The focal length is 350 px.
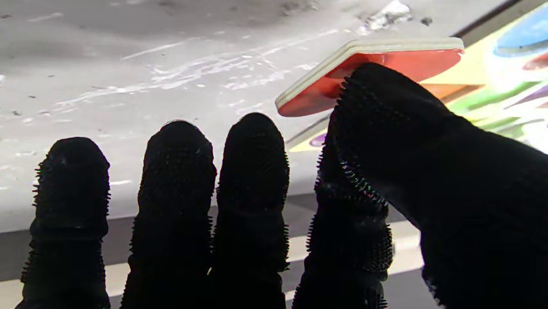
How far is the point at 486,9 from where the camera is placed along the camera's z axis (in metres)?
0.130

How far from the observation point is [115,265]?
0.445m

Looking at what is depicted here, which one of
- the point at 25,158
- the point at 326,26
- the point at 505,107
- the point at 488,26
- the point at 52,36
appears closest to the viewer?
the point at 52,36

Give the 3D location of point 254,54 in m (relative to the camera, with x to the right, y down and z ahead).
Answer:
(-0.007, -0.035, 0.122)

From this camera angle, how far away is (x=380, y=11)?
11.5 cm

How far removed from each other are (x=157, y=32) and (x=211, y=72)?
32 mm

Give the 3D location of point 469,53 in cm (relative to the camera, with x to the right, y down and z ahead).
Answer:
(7.8, -4.1, 15.1)

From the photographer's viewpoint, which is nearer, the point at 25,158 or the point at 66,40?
the point at 66,40

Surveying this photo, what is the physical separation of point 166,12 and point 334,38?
0.060 m

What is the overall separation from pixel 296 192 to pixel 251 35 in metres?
0.532

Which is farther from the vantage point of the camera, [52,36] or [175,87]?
[175,87]

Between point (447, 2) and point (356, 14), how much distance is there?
0.031 meters

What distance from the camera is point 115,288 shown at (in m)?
0.442

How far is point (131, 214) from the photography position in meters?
0.462

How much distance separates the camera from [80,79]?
0.109m

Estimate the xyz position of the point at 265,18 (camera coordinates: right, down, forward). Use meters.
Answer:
(-0.003, -0.040, 0.102)

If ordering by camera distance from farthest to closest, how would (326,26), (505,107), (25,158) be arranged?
(505,107), (25,158), (326,26)

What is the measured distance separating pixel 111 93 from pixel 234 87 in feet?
0.159

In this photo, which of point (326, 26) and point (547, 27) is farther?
point (547, 27)

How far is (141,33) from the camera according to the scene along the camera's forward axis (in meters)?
0.094

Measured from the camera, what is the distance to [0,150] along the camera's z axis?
152mm

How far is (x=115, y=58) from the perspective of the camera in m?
0.103

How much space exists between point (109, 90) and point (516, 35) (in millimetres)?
158
